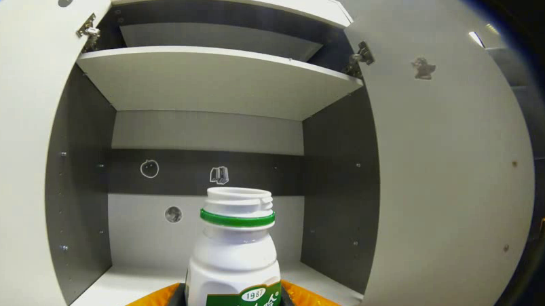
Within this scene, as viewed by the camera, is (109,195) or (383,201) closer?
(383,201)

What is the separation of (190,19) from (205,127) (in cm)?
30.7

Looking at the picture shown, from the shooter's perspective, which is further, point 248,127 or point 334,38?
point 248,127

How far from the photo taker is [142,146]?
0.45 meters

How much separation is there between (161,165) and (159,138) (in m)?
0.08

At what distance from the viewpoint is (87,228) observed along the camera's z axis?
26.6 cm

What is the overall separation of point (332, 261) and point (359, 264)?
87mm

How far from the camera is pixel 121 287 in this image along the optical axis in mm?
262

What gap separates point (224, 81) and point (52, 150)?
32.2cm

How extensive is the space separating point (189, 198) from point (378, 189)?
1.318 ft

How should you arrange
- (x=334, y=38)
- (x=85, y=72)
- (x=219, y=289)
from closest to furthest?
(x=219, y=289) → (x=85, y=72) → (x=334, y=38)

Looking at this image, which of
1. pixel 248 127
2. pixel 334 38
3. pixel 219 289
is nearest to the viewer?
pixel 219 289

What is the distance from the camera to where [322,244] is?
1.498ft

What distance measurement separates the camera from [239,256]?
0.293 feet

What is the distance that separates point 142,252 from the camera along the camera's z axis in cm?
39.1

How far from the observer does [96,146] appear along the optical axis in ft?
1.09

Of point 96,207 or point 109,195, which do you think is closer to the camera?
point 96,207

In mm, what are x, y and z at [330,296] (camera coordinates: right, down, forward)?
(128, 294, 316)

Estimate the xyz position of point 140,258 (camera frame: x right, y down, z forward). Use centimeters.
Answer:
(-30.7, 28.0, 38.5)

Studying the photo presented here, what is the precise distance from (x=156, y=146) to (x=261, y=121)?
283 mm

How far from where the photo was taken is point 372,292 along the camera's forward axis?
0.846 ft

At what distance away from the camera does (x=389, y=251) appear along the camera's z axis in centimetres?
26.4

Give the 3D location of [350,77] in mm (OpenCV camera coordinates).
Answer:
(160, -173, 390)
